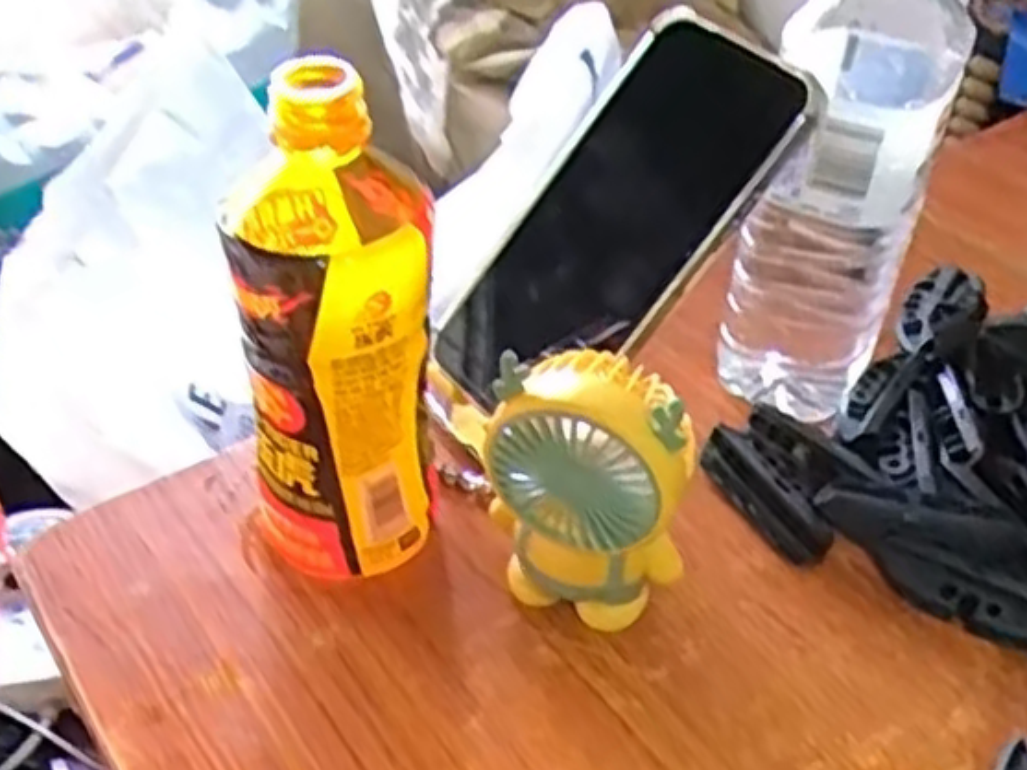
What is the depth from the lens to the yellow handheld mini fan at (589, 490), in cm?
40.3
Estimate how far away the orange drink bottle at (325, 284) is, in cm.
40.5
